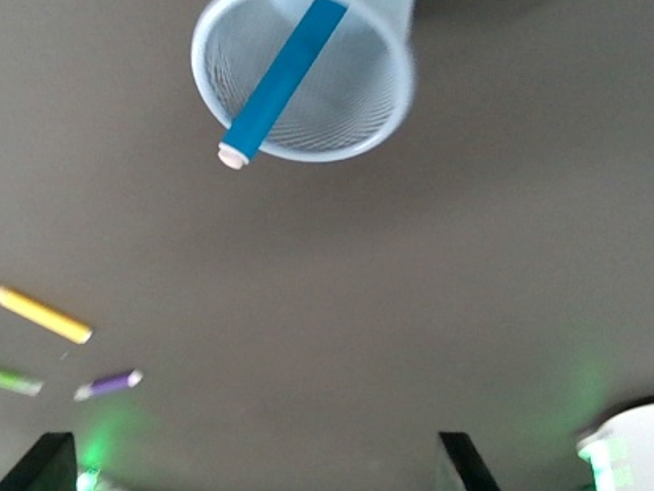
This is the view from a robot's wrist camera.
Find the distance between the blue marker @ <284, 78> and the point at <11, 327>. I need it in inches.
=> 22.9 inches
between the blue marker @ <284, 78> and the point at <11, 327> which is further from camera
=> the point at <11, 327>
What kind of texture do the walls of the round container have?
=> mesh, like a fine grid
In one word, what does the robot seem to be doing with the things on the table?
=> tidying
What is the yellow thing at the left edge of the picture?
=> a marker or crayon
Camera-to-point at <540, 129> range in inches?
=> 14.3 inches
